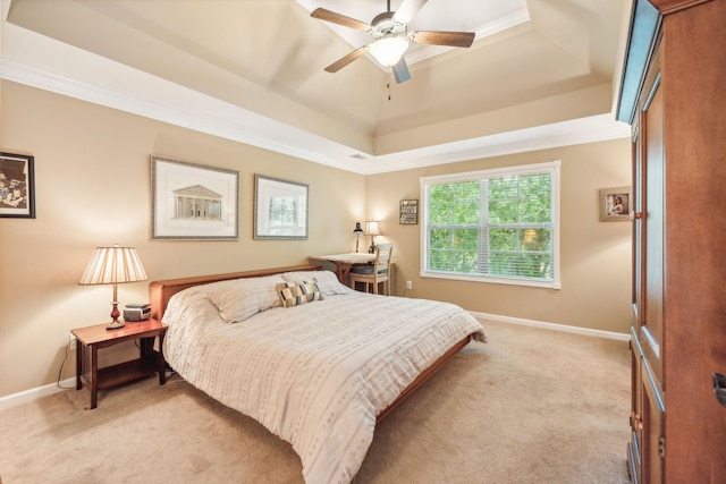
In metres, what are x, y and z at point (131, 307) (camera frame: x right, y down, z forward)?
(-1.96, 0.56, 2.64)

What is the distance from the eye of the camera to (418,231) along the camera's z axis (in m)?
5.05

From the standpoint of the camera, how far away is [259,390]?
5.96 feet

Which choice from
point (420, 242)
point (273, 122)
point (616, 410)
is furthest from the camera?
point (420, 242)

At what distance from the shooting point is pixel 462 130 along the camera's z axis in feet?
13.1

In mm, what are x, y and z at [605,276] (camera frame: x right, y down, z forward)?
(2839, 399, 3656)

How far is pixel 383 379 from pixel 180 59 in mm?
2928

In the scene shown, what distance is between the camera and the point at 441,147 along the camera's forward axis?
433cm

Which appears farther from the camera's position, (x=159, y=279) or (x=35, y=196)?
(x=159, y=279)

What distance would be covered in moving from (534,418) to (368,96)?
150 inches

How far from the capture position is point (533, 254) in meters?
4.16

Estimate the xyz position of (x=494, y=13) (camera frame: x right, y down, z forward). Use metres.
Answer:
(1.24, -2.16, 2.95)

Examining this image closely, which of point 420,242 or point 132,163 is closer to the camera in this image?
point 132,163

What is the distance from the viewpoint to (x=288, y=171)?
4.25m

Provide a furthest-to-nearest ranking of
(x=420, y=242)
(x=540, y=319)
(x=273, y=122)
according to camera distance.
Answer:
(x=420, y=242), (x=540, y=319), (x=273, y=122)

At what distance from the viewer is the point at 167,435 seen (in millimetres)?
1917

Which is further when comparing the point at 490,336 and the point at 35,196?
the point at 490,336

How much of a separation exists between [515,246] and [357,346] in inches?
127

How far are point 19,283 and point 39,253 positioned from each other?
240 millimetres

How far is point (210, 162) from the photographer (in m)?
3.40

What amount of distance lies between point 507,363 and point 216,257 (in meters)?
3.20

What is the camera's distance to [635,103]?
134 centimetres

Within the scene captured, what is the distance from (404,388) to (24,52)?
3.41 metres
